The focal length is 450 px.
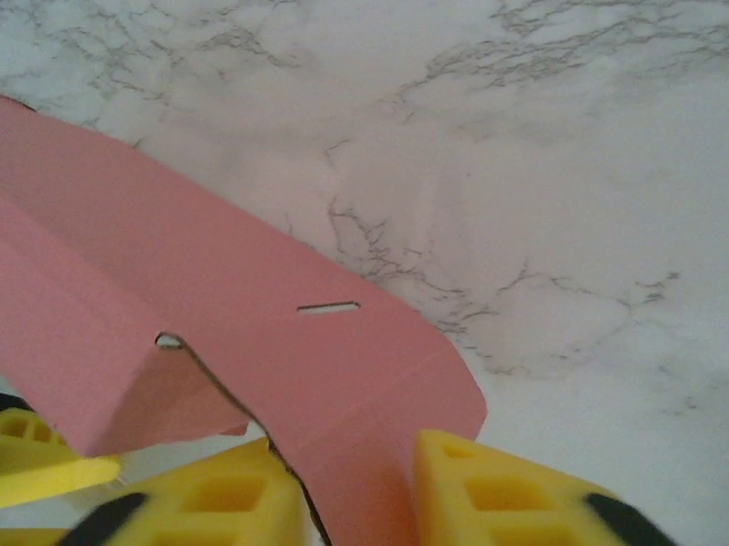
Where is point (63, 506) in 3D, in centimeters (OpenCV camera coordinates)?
(-16.6, 12.7, 24.6)

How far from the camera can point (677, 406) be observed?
165 mm

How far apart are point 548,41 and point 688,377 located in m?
0.15

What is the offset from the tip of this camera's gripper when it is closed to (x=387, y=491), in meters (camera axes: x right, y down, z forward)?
(0.004, 0.005, -0.008)

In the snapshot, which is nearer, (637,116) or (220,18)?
(637,116)

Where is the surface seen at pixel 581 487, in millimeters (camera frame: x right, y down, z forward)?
(32, 31, 66)

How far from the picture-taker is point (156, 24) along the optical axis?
264mm

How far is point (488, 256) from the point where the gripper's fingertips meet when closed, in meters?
0.12

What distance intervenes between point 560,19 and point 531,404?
0.542 ft

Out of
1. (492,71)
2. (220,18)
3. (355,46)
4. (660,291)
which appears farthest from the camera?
(220,18)

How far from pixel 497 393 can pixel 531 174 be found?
3.67 inches

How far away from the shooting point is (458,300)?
0.635 ft

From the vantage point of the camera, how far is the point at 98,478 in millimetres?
228

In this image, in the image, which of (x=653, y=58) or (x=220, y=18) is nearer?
(x=653, y=58)

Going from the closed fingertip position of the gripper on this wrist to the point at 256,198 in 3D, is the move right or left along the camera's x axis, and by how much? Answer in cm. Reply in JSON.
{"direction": "left", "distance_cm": 5.6}

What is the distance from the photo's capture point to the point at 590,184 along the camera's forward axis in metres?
0.18

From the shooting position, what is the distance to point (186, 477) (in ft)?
0.23

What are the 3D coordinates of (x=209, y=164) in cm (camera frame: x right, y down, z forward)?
(-8.4, -6.1, 24.1)

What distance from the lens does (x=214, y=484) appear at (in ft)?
0.23

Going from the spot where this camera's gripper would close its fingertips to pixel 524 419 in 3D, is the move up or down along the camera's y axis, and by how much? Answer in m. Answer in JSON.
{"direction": "down", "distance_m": 0.022}

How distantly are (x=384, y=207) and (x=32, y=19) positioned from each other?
0.28 meters

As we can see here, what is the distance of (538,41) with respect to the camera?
195 mm

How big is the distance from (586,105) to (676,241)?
0.07m

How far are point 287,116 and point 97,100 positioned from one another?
134mm

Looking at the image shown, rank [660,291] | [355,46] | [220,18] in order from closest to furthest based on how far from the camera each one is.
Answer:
[660,291] → [355,46] → [220,18]

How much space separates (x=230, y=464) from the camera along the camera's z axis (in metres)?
0.07
